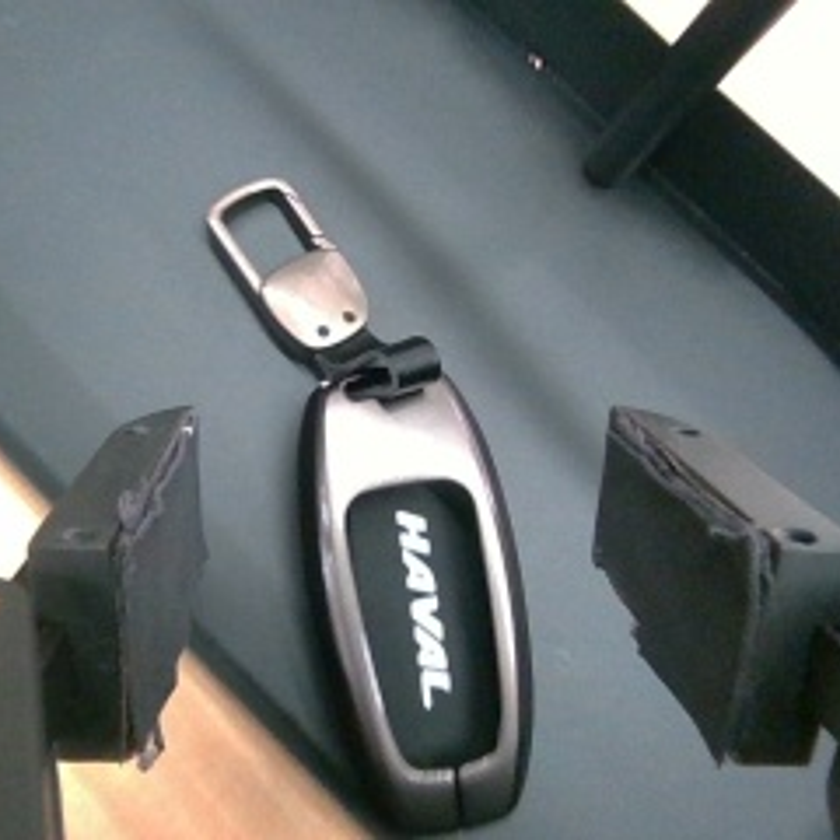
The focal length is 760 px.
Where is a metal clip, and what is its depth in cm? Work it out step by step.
Pixel: (306, 295)
Endpoints: (236, 189), (341, 341)
Size in pixels = sqrt((341 - 236)**2 + (341 - 189)**2) = 185 px
Actual size ~ 4.3 cm
Distance from the camera = focal length * actual size / size in pixels = 760 * 4.3 / 185 = 17.7 cm
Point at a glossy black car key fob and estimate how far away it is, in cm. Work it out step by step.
Pixel: (404, 505)
Endpoints: (309, 520), (491, 467)
Size in pixels = sqrt((491 - 309)**2 + (520 - 467)**2) = 190 px
Actual size ~ 3.8 cm
Distance from the camera = focal length * actual size / size in pixels = 760 * 3.8 / 190 = 15.2 cm
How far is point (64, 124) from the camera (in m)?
0.171
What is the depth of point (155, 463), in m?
0.084
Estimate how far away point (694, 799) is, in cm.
15.6
